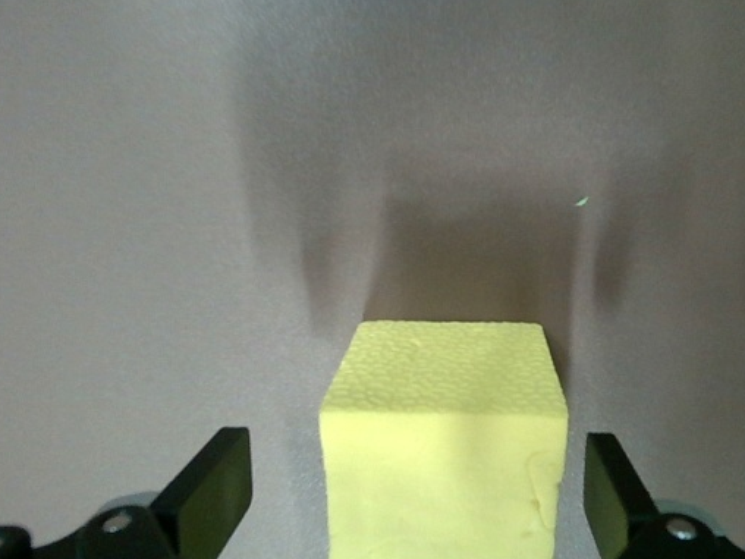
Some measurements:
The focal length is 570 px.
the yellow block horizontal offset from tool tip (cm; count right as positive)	0.8
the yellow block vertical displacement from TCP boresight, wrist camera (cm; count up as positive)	2.5
